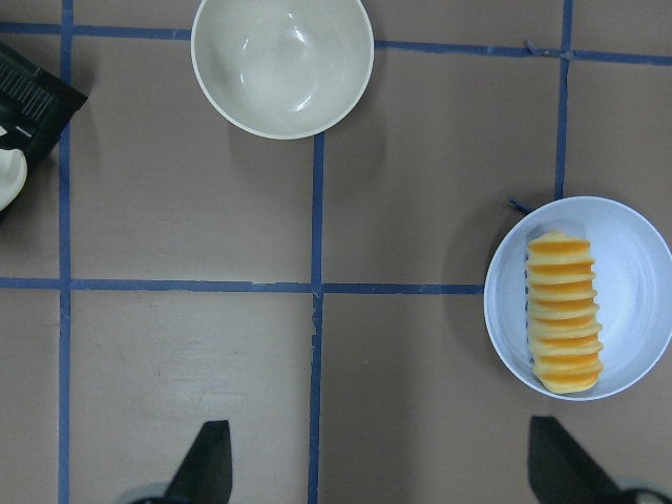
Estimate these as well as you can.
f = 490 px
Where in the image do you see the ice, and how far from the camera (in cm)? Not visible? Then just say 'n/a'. n/a
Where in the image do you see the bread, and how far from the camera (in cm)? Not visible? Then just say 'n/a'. 565,312, 45 cm
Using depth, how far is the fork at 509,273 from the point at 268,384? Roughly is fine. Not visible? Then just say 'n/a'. n/a
